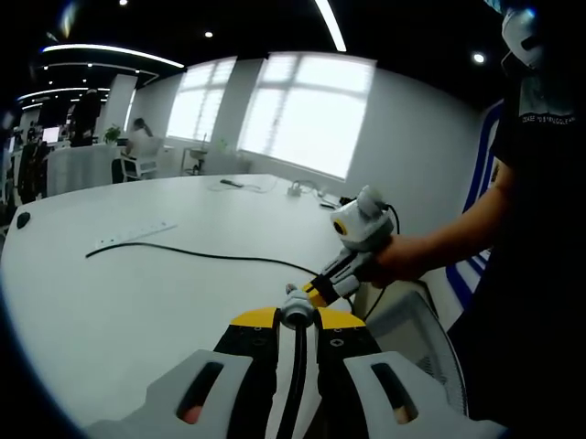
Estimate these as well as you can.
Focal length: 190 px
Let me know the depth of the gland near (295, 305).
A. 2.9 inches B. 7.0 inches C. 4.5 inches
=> C. 4.5 inches
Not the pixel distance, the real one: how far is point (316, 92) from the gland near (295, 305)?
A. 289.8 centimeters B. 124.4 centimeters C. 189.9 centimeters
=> A. 289.8 centimeters
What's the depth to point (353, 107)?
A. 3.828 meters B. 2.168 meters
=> B. 2.168 meters
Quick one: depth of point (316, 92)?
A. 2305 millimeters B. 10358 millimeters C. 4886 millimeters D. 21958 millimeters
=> A. 2305 millimeters
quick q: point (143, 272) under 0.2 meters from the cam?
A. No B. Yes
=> A. No
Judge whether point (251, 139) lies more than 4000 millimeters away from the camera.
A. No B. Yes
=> A. No
